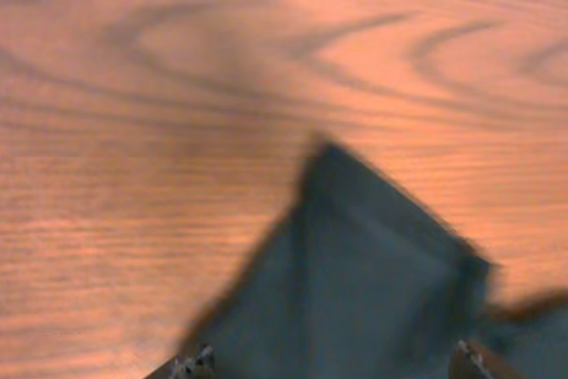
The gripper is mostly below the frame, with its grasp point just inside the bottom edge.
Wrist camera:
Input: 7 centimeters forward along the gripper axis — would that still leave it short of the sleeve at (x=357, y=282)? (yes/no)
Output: Yes
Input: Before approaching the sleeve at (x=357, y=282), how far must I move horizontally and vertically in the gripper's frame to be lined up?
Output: In the tool frame, pointing the fingers straight at the sleeve at (x=357, y=282) calls for a shift of 0.5 inches to the right and 2.8 inches down.
